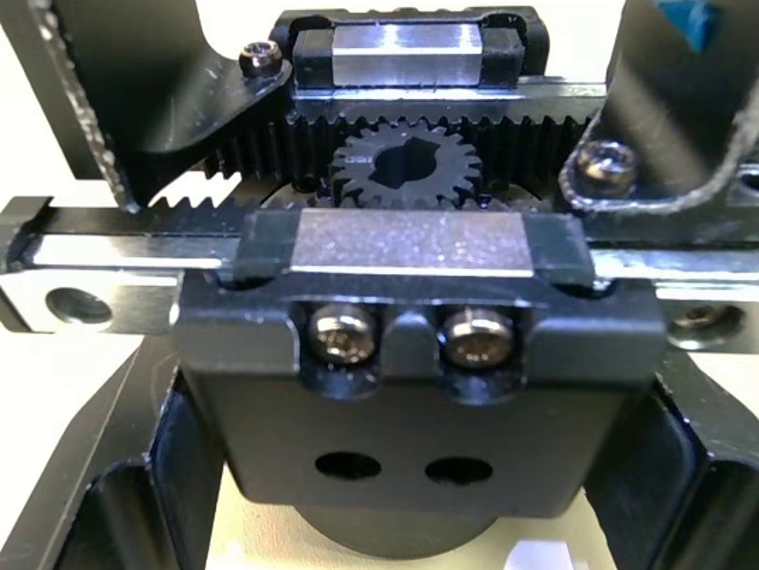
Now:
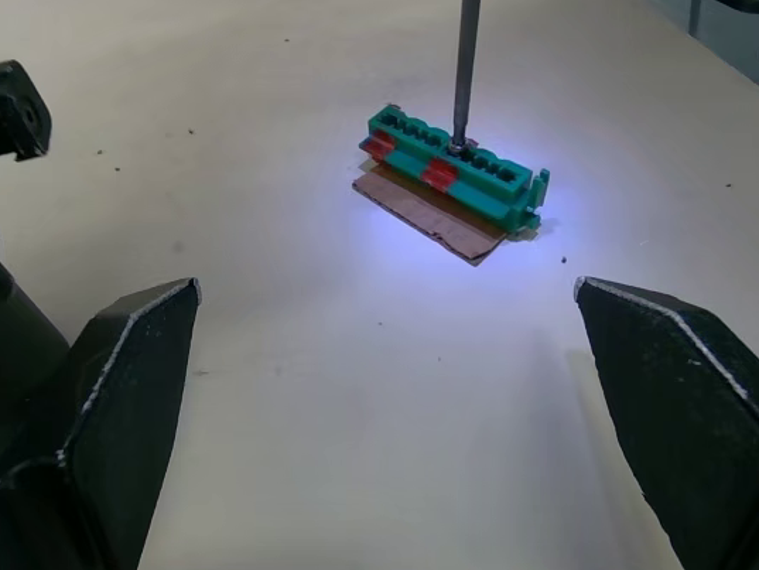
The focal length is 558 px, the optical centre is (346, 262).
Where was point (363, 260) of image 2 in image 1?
out of view
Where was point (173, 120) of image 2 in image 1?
hidden
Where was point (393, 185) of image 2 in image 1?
out of view
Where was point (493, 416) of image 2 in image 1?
out of view
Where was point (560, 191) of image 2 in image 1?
out of view
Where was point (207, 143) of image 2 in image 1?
hidden
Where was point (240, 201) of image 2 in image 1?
hidden
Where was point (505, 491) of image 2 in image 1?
out of view
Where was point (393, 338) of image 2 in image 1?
out of view
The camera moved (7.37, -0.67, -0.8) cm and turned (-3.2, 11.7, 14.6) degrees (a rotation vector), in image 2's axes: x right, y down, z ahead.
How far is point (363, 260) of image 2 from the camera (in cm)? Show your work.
Match in image 1: out of view, so can't triangulate
Depth ≈ 13.5 cm
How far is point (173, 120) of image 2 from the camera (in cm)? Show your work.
Match in image 1: hidden, so can't triangulate
Depth ≈ 17.6 cm
